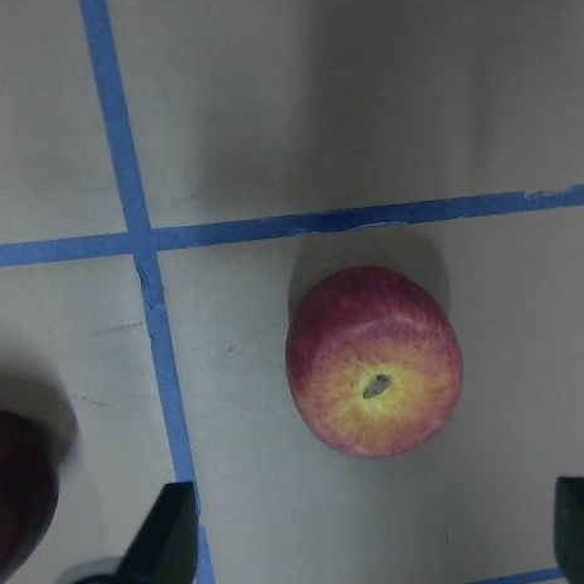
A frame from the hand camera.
Q1. How far must the end effector move forward until its tips are level with the red apple @ (375, 368)? (in cm) Number only.
A1. 6.7

Q2. For a straight-on approach to the red apple @ (375, 368), what lateral and vertical repositioning does the gripper need first? (in cm) Number only. Use signs: + is right and up.
A2. (+0.6, +1.7)

